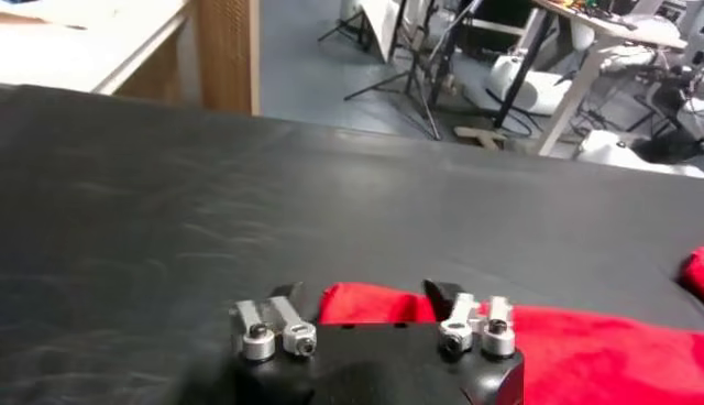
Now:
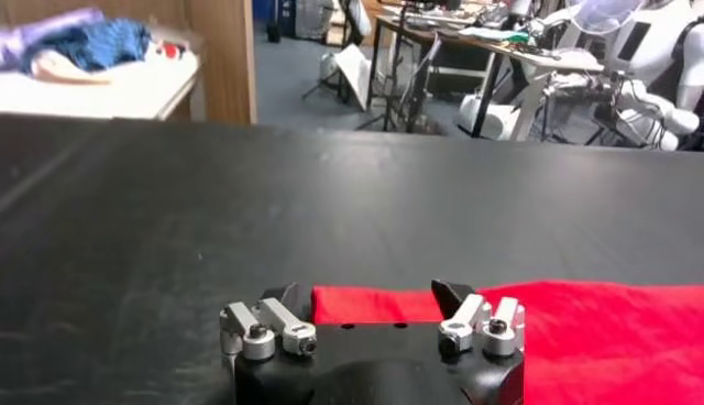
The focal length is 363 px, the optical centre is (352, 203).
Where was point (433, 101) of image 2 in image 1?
[462, 58]
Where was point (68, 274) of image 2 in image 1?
out of view
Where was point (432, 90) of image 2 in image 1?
[462, 45]
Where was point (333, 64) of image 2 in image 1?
[356, 4]
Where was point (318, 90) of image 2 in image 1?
[336, 34]
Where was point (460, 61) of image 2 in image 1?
[502, 15]
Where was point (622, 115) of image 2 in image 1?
[690, 103]
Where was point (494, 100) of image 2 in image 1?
[533, 66]
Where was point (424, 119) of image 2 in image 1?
[450, 79]
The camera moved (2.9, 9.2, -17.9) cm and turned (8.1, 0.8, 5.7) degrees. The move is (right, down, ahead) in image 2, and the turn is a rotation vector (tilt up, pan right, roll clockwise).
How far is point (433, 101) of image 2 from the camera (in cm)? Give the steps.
In image 1: (462, 58)
Lens distortion: small
Without the rotation = (462, 58) rotated by (-8.1, -0.8, -5.7) degrees = (440, 106)
Shift in x = 440 − 433 = 7 px, too small to triangulate
Depth ≈ 369.7 cm
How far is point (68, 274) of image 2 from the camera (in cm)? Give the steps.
In image 1: out of view, so can't triangulate
Depth ≈ 26.2 cm
